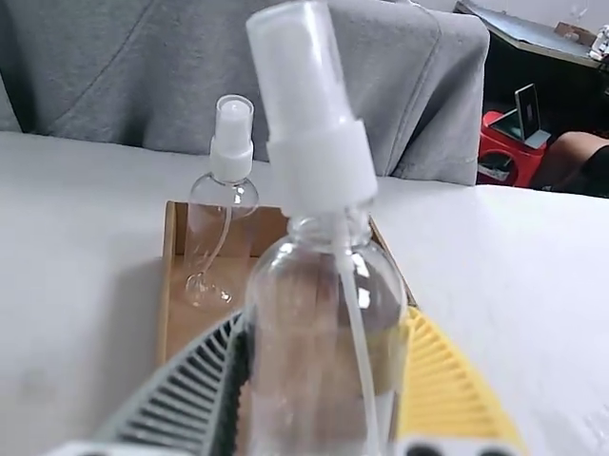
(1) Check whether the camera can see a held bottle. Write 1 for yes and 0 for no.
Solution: 1
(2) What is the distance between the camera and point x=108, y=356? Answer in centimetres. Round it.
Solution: Roughly 32 cm from the viewpoint.
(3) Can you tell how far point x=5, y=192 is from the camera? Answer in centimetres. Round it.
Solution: The depth is 42 cm.
